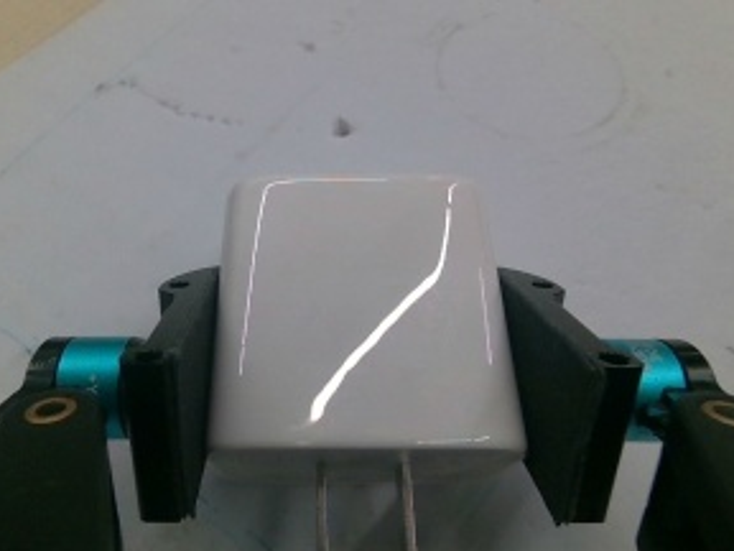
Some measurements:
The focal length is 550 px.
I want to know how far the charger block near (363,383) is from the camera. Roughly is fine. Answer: approximately 0.08m
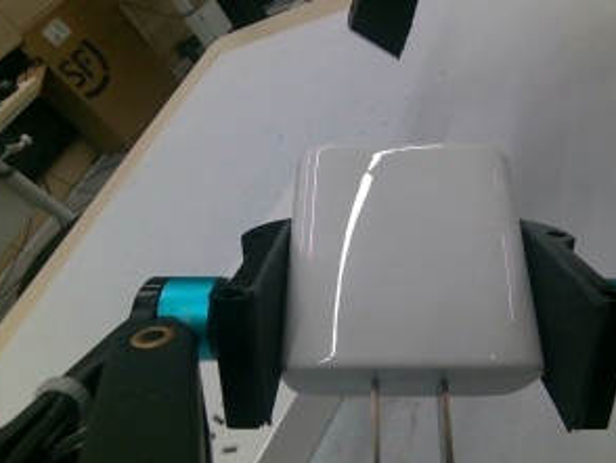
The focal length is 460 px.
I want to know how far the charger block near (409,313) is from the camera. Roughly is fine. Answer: approximately 0.09m
